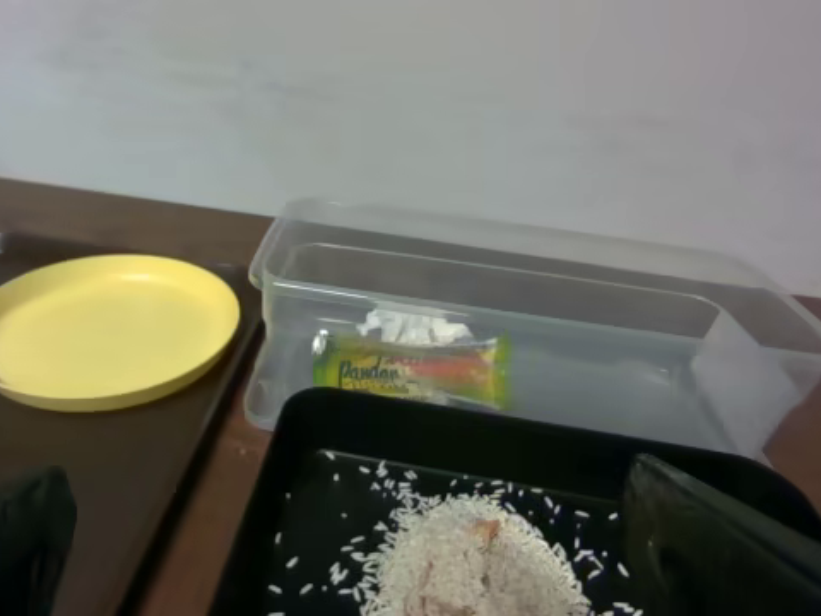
the green-yellow wrapper at [455, 373] side relative to gripper (left/right) - Right
axial distance tip to the green-yellow wrapper at [455, 373] - 238 millimetres
TCP lateral offset to the black tray at [483, 447] - Right by 80 millimetres
sideways offset of the plate at [106, 327] from fingertips - Left by 169 millimetres
